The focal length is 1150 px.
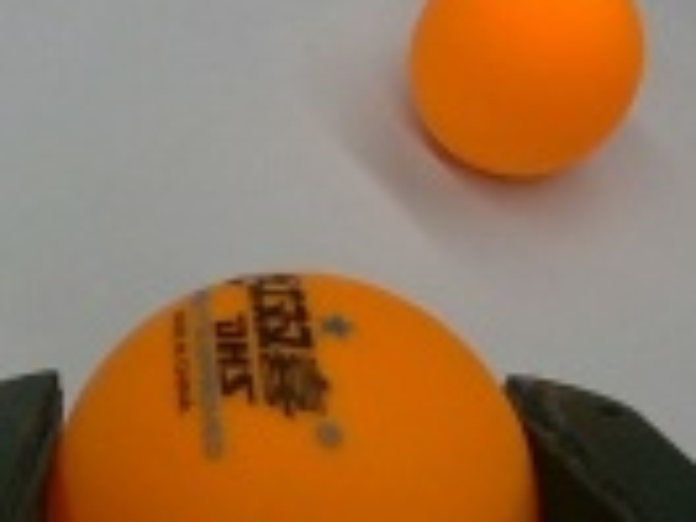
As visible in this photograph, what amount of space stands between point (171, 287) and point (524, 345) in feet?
0.20

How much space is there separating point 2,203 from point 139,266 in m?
0.03

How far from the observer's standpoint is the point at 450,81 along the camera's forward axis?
8.10 inches

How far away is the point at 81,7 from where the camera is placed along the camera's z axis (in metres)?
0.22

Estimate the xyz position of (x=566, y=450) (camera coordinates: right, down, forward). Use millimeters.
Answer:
(15, 14, 83)

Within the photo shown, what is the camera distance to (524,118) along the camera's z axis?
202mm

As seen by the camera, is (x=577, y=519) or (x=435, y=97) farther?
(x=435, y=97)

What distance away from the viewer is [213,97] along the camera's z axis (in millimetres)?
216

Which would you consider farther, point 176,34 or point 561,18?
point 176,34

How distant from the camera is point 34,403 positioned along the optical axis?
0.09 meters

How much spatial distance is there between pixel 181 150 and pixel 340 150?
29 mm

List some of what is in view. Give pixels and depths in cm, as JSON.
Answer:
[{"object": "loose ball", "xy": [519, 60], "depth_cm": 19.9}]

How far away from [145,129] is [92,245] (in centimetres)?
2.8

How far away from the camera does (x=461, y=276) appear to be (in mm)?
206

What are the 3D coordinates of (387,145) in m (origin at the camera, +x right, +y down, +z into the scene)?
(0.006, -0.021, 0.220)

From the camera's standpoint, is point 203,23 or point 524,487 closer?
point 524,487

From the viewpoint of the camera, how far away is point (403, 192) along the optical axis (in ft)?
0.70

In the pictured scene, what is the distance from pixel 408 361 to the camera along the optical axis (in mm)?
72
